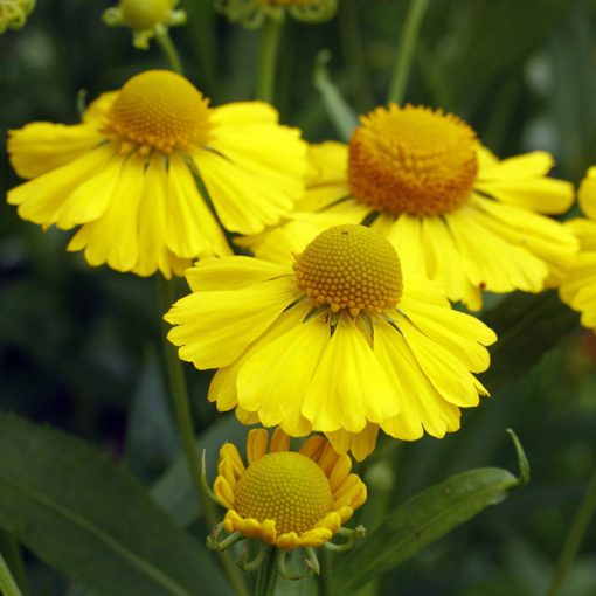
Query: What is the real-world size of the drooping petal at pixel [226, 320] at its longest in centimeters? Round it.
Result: ~2 centimeters
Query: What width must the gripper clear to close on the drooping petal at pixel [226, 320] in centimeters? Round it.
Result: ~1 centimeter
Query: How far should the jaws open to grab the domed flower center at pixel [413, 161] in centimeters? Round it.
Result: ~2 centimeters
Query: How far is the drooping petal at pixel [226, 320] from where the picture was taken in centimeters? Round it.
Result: ~27 centimeters
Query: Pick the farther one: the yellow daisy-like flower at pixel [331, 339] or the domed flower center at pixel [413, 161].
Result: The domed flower center
